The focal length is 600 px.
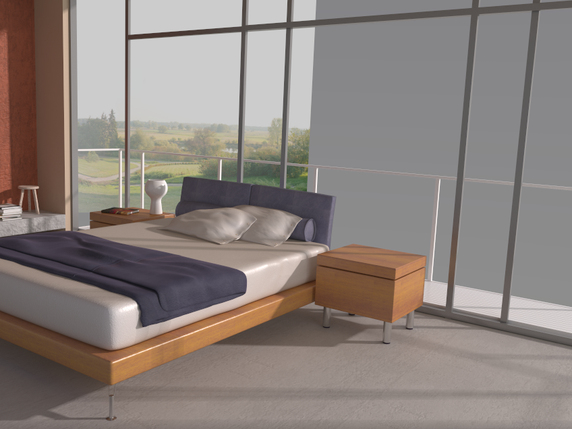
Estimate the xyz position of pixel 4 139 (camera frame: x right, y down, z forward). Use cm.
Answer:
(-346, -92, 728)

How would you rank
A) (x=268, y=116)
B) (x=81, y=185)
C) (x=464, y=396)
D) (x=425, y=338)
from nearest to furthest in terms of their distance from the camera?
(x=464, y=396) → (x=425, y=338) → (x=81, y=185) → (x=268, y=116)

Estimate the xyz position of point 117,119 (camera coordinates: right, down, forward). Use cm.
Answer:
(-667, -378, 2357)

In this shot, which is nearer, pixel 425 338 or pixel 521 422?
pixel 521 422

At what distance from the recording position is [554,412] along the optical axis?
10.9ft

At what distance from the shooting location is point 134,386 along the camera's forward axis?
337 centimetres

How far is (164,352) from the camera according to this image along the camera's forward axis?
3.25 m

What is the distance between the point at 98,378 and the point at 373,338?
6.79 ft

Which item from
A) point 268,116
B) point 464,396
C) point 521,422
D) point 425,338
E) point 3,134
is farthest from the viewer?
point 268,116

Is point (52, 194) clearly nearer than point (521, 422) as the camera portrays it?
No

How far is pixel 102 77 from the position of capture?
23164 mm

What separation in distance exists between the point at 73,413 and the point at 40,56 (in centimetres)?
566

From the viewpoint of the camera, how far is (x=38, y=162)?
25.2ft

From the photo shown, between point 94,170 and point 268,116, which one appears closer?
point 94,170

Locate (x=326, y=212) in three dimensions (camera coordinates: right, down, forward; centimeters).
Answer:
(33, -1, 490)

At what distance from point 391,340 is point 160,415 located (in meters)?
1.87

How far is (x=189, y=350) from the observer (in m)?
3.42

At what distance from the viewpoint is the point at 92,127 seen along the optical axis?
23.4 m

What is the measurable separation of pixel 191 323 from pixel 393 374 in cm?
129

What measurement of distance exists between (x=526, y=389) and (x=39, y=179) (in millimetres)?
6368

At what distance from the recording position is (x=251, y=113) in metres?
25.0

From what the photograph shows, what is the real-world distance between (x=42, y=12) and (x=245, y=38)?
3.15 m

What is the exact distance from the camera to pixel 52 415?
301cm
